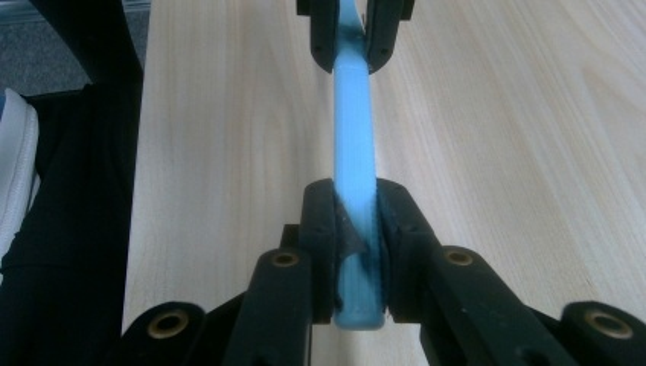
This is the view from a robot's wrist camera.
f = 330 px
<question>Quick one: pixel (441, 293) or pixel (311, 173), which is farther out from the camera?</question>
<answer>pixel (311, 173)</answer>
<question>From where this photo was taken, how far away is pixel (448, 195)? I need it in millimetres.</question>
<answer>153</answer>
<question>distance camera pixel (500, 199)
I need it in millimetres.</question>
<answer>153</answer>
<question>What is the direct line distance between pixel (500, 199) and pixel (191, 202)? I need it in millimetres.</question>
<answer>142</answer>
